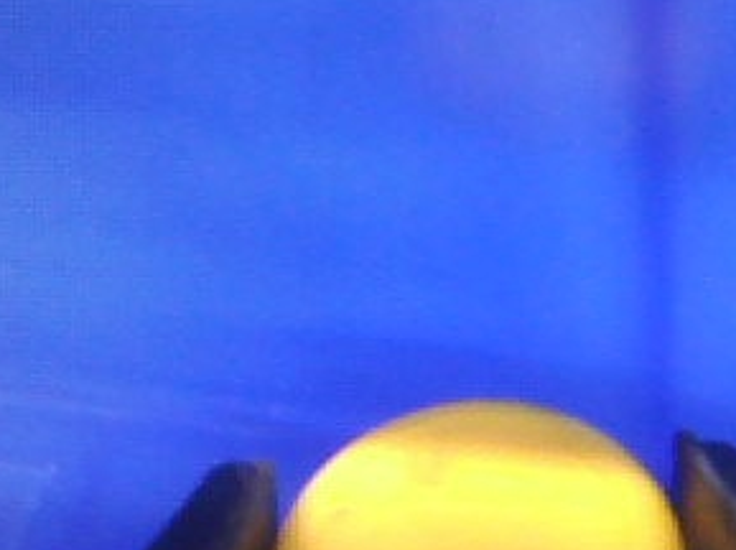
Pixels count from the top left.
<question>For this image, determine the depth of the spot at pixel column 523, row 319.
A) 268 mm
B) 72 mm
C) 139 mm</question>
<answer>C) 139 mm</answer>
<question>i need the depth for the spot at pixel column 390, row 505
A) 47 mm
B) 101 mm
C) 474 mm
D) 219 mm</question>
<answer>B) 101 mm</answer>
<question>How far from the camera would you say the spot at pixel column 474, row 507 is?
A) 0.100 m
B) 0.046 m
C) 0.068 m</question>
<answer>A) 0.100 m</answer>
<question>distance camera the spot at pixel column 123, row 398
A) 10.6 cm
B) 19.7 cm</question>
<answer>B) 19.7 cm</answer>
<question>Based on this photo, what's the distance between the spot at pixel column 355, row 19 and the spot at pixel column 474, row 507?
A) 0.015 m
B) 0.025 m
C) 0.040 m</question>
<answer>C) 0.040 m</answer>
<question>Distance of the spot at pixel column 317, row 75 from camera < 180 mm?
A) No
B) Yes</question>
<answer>B) Yes</answer>
